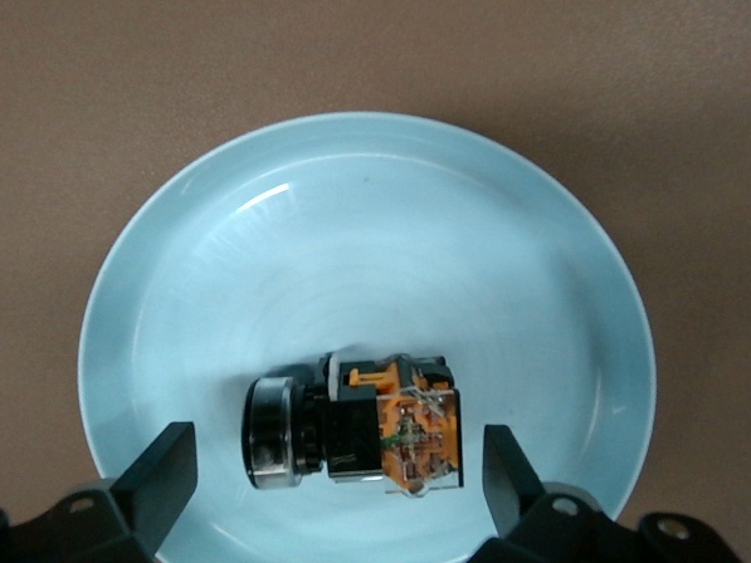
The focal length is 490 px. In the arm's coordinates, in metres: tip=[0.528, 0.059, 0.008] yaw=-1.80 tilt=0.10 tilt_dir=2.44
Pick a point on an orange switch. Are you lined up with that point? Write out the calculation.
Orange switch: pixel (360, 427)
Going straight down, the gripper lands at: (339, 450)
Error right in the picture ≈ 0.009 m
Error up in the picture ≈ 0.018 m
Picture right, in the arm's axes = (cos(yaw), sin(yaw)) = (cos(-1.80), sin(-1.80)) = (-0.227, -0.974)
Picture up, in the arm's axes = (-sin(yaw), cos(yaw)) = (0.974, -0.227)
Move = error right · picture right + error up · picture up = 0.009 · (-0.227, -0.974) + 0.018 · (0.974, -0.227) = (0.015, -0.013) m
New position = tip + move = (0.528, 0.059) + (0.015, -0.013) = (0.543, 0.046) m
Length of the move = √(0.015² + (-0.013)²) = 0.01985 m
Lined up (within 0.02 m)? 0.01985 < 0.02, so yes
